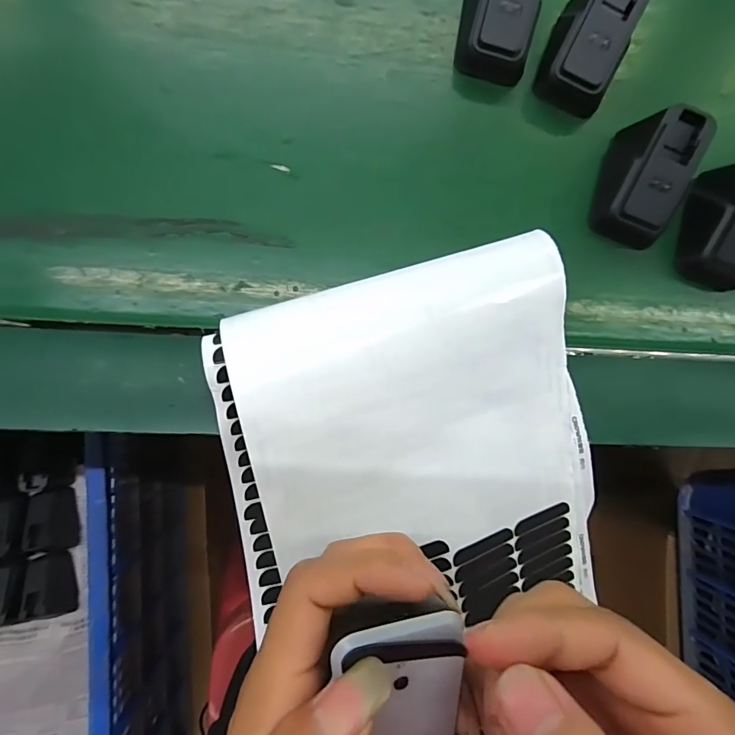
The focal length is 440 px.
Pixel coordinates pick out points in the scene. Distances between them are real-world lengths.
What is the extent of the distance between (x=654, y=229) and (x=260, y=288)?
0.225 m

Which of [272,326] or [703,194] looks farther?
[703,194]

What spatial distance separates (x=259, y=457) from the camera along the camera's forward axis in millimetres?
185

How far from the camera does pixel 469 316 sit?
0.210 meters

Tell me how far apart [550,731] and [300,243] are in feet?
0.760

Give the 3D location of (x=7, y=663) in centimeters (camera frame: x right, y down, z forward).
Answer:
(-39.6, 32.6, 48.0)

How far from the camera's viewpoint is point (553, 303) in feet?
0.725

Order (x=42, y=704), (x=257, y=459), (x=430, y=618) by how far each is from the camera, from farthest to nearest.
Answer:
(x=42, y=704), (x=257, y=459), (x=430, y=618)

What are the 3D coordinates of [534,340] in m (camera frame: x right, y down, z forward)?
(0.084, -0.013, 0.222)

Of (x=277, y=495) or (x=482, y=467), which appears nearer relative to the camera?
(x=277, y=495)

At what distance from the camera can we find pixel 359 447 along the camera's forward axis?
201 mm

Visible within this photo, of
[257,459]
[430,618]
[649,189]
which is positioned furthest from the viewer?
[649,189]

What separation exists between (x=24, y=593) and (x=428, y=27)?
24.74 inches

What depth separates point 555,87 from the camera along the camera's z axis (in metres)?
0.266

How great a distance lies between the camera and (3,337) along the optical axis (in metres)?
0.227

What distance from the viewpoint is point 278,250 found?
0.247 metres

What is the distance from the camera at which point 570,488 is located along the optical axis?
0.809 ft

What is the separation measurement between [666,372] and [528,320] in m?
0.109

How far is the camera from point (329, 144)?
0.849ft

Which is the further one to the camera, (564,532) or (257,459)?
(564,532)

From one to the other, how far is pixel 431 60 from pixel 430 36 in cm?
1.5

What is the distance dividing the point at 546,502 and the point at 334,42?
292mm

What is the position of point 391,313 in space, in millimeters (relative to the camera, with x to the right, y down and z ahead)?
(11, -24, 205)
